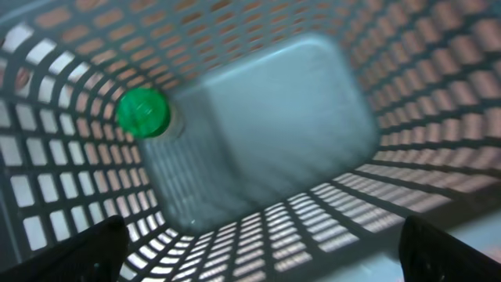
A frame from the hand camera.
| Vertical direction from the gripper axis to the basket at column 402, row 55 in wrist view | up |
| the basket at column 402, row 55 observed depth | 0.287 meters |
| end effector lateral offset to the basket at column 402, row 55 | 0.172 meters to the right |
